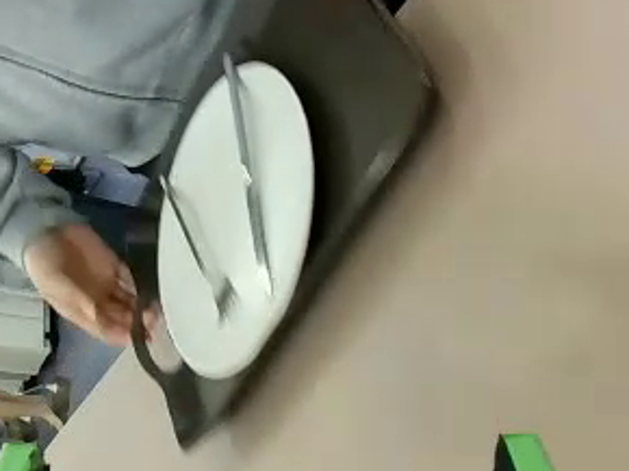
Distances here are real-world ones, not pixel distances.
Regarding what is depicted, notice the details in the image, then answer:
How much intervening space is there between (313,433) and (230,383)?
0.112 metres

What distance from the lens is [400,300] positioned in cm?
48.3

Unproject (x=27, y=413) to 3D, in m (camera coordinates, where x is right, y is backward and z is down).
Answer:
(-1.621, -4.136, 1.002)

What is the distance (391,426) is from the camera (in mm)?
473

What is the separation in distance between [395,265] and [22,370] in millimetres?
4362

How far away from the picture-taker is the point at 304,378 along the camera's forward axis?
56.0 cm

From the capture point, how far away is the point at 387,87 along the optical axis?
19.30 inches

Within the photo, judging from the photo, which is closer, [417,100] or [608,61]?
[608,61]

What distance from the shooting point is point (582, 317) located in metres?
0.364

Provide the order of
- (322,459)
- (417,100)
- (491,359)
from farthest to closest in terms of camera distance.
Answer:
(322,459) → (417,100) → (491,359)

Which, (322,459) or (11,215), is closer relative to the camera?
(322,459)

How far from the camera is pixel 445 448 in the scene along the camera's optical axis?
0.428 m

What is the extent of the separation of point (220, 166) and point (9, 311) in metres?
4.147

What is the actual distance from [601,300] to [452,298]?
0.349 ft

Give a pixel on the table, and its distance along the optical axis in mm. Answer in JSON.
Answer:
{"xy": [565, 287], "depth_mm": 376}

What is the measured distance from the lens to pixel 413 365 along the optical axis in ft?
1.521

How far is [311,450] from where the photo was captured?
538mm

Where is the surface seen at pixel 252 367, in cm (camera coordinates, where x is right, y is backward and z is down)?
(-5.0, -62.4, 10.7)
